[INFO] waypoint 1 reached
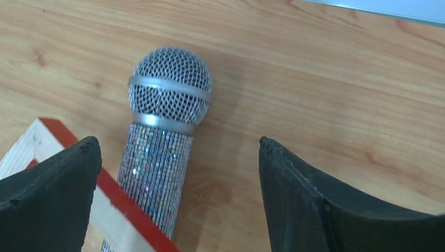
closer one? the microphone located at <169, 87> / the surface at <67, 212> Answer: the surface at <67, 212>
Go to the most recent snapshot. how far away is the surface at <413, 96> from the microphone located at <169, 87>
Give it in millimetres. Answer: 145 mm
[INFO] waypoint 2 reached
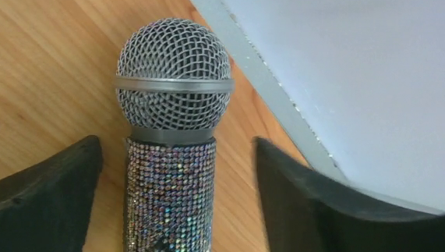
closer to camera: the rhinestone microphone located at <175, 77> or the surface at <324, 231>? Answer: the surface at <324, 231>
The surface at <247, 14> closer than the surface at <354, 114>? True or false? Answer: true
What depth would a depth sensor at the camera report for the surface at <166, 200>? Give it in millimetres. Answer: 132 mm
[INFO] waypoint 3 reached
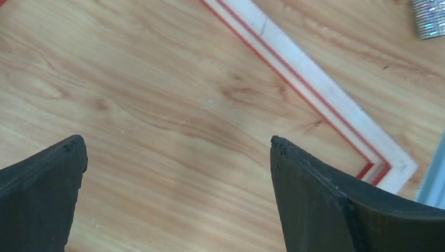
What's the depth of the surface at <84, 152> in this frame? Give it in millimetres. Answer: 143 mm
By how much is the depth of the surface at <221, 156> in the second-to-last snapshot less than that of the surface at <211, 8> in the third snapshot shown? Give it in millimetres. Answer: 53 mm
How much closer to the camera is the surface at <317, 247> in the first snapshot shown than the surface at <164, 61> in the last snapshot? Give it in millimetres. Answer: 173 mm
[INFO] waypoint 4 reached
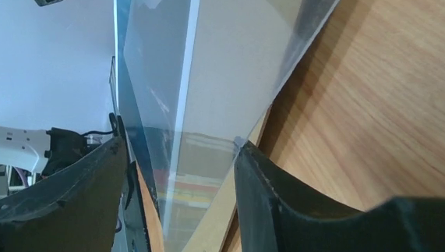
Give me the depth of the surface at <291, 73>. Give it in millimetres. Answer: 184 mm
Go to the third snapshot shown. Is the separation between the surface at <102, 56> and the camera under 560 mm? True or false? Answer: true
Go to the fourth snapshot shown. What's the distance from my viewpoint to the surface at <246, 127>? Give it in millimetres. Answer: 217 mm
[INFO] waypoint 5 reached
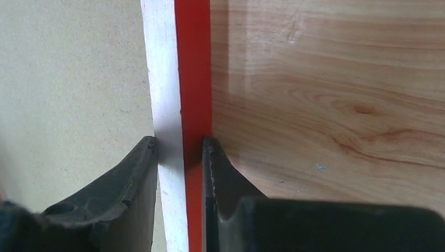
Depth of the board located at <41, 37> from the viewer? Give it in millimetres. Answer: 182 mm
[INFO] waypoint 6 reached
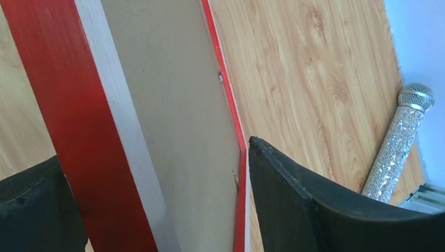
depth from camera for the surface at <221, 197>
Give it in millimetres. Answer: 201 mm
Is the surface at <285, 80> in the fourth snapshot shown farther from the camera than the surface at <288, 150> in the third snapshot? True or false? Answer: true
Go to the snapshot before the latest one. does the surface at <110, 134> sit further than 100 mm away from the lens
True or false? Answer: true
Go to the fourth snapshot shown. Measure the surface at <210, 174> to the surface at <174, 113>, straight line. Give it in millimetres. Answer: 77 mm
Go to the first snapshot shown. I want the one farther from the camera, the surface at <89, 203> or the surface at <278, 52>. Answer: the surface at <278, 52>
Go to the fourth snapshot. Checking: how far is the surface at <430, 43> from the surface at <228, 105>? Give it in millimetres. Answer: 130 mm
